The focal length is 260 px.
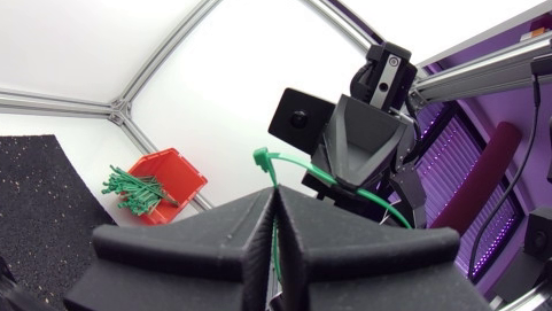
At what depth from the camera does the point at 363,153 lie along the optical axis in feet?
0.485

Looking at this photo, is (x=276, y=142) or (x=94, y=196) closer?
(x=94, y=196)

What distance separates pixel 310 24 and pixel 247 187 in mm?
568

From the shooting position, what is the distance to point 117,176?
1.460 feet

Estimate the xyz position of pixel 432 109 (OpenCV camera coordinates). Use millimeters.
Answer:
(1673, -443, 2401)

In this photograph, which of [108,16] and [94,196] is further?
[108,16]

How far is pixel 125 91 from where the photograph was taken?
2.540ft

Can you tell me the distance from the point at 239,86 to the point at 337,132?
706 millimetres

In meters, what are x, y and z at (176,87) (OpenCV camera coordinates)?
(-0.334, -0.219, 0.802)

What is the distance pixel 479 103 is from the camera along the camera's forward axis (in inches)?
80.14

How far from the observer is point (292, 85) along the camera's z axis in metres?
0.792

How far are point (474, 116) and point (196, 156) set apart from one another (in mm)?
2647

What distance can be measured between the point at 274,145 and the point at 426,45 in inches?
21.11

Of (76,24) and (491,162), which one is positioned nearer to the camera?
(76,24)

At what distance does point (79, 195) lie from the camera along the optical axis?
1.331 ft

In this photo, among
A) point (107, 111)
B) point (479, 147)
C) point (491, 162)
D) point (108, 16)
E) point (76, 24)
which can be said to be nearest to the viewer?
point (76, 24)

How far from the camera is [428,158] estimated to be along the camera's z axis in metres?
2.432

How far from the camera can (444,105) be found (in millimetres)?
2315

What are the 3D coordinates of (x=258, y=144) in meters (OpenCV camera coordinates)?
(-0.054, -0.036, 0.814)

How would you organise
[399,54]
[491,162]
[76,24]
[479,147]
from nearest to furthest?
1. [399,54]
2. [76,24]
3. [491,162]
4. [479,147]

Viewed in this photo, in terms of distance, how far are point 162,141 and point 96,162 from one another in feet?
0.959

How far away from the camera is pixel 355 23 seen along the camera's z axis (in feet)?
2.427

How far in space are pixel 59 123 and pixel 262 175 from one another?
2.039ft
